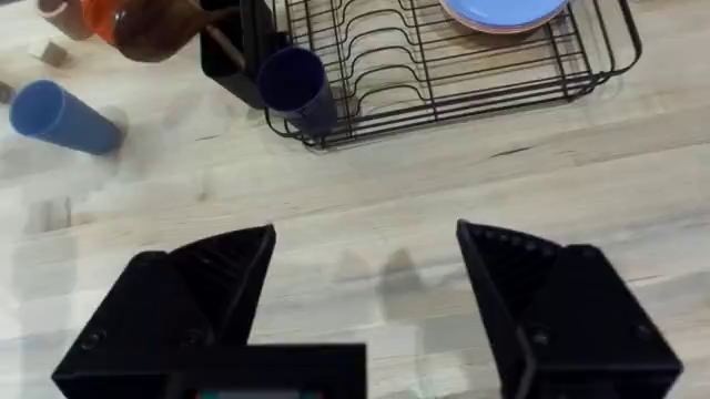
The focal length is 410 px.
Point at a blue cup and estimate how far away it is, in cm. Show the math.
Position in the image: (78, 121)
Edge pixels: (60, 145), (73, 95)
Span in the image = √((73 - 60)² + (145 - 95)²) = 52 px
Actual span ≈ 6.8 cm
Depth = focal length · actual span / span in the image = 410 · 6.8 / 52 = 53.6 cm
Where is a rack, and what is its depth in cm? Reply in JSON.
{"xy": [423, 72], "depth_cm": 54.0}
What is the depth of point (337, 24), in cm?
57.0
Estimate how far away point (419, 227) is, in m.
0.499
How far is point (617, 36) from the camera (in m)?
0.510
